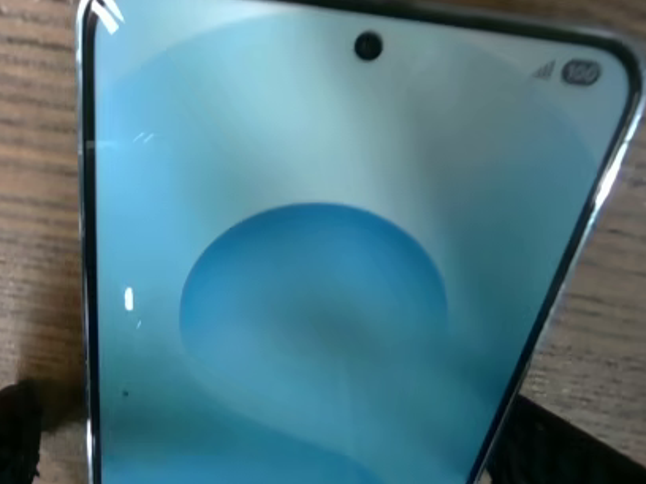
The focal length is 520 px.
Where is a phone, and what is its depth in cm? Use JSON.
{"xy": [353, 147], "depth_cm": 6.6}
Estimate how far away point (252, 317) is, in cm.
7.7
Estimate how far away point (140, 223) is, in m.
0.071
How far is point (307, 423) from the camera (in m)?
0.085
